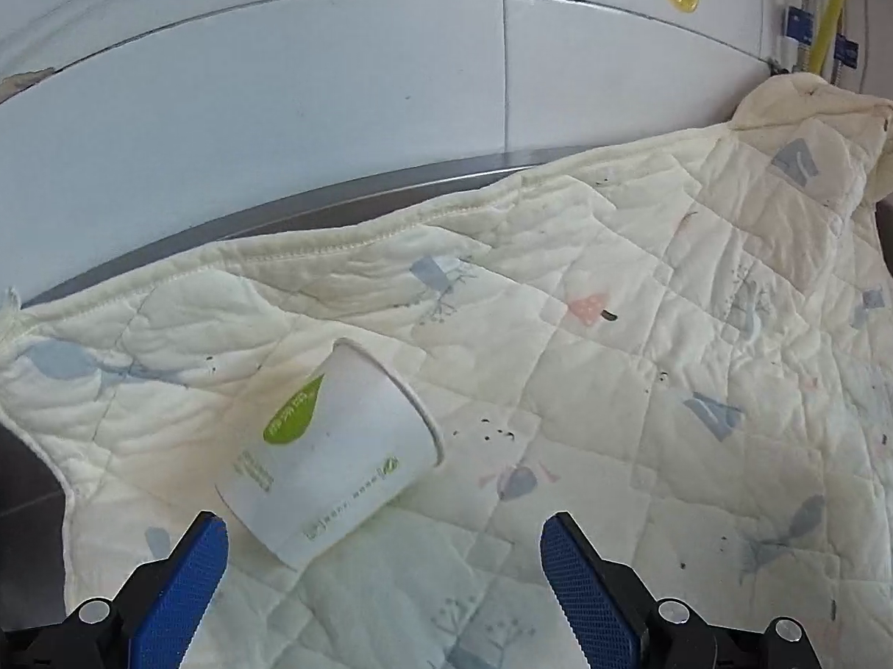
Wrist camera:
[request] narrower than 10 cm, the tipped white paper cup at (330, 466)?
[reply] yes
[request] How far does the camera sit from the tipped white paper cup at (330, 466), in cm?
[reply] 17 cm
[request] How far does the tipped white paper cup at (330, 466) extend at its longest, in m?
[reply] 0.08 m
